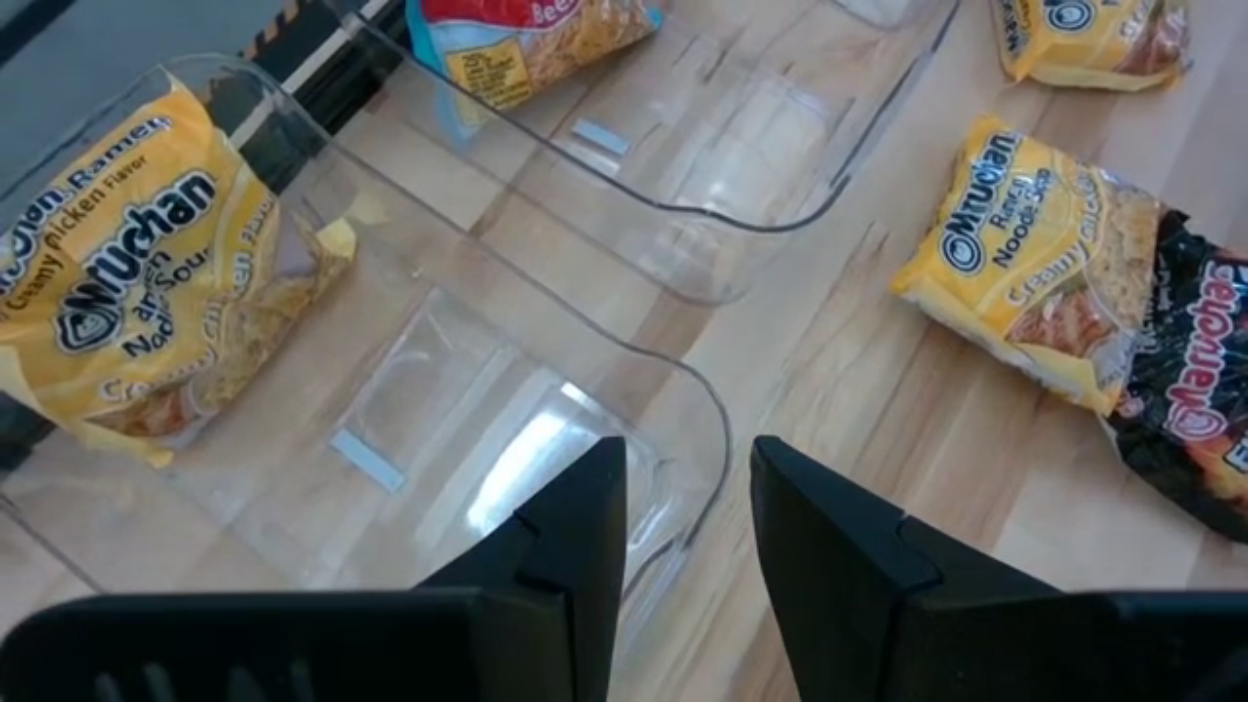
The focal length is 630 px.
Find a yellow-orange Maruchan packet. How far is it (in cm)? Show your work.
Location: (162, 275)
Opposite edges: (36, 409), (248, 167)
Apparent span = √((248 - 36)² + (409 - 167)²) = 322 px
Real span ≈ 11.5 cm
Distance = focal length · real span / apparent span = 630 · 11.5 / 322 = 22.5 cm
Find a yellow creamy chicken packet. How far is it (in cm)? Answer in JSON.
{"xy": [1106, 45], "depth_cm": 35.2}
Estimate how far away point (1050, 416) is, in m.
0.322
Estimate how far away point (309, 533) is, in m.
0.286
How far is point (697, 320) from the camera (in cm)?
32.7
